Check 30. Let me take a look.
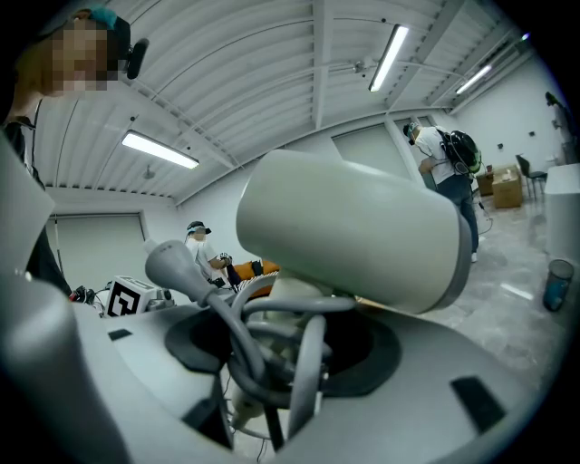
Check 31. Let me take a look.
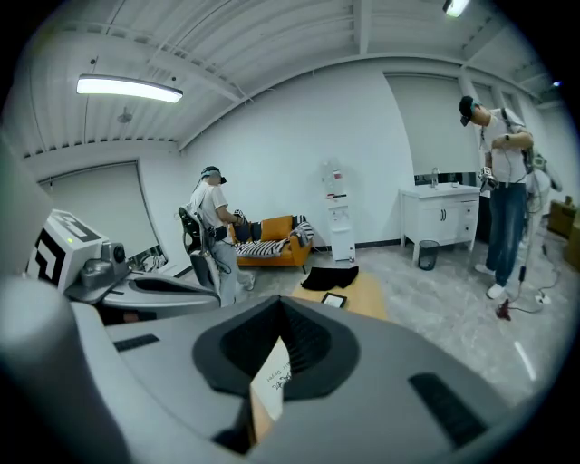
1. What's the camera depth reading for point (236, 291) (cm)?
165 cm
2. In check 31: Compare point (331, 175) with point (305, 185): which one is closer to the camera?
point (331, 175)
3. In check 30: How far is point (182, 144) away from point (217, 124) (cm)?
60 cm
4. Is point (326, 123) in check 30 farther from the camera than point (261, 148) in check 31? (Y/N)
Y
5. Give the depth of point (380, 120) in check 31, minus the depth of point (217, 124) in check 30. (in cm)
-32 cm
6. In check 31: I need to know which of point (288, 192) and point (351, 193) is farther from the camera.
point (288, 192)
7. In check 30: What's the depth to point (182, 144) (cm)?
155 cm
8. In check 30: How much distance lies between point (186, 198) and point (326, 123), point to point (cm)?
350 cm
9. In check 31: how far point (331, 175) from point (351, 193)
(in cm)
43 cm
